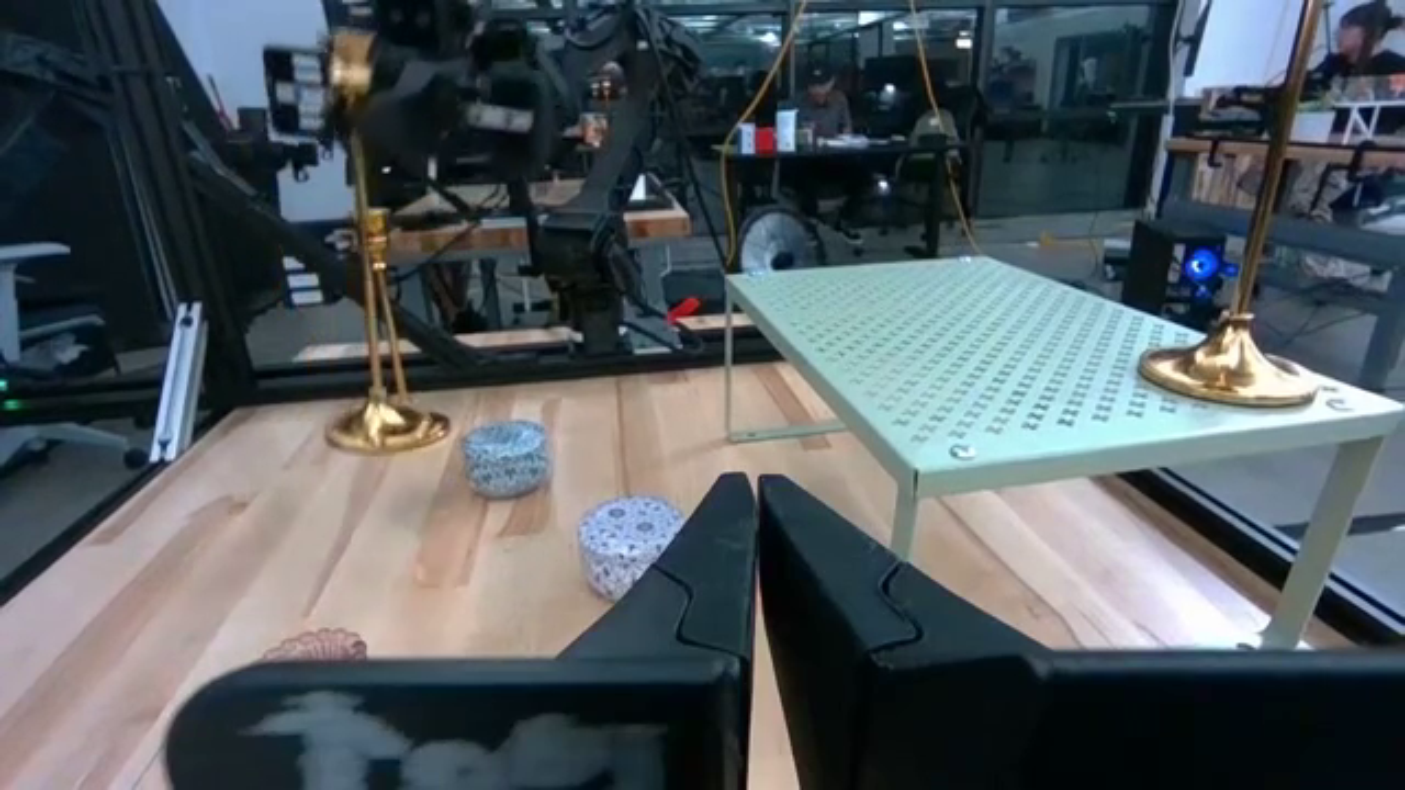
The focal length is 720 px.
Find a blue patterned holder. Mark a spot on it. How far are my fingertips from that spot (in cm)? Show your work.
Where the fingertips would meet: pixel (769, 513), depth ≈ 10.9 cm
Blue patterned holder: pixel (506, 446), depth ≈ 51.1 cm
Forward = object depth − fingertip depth = 51.1 − 10.9 = 40.2 cm
Right of the fingertips ≈ -14.9 cm
Down from the fingertips ≈ 2.1 cm
Distance = √(forward² + right² + down²) = √(40.2² + (-14.9)² + 2.1²) = 42.9 cm
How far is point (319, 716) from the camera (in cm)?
3.4
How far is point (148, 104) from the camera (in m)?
0.59
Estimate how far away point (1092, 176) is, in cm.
456.4
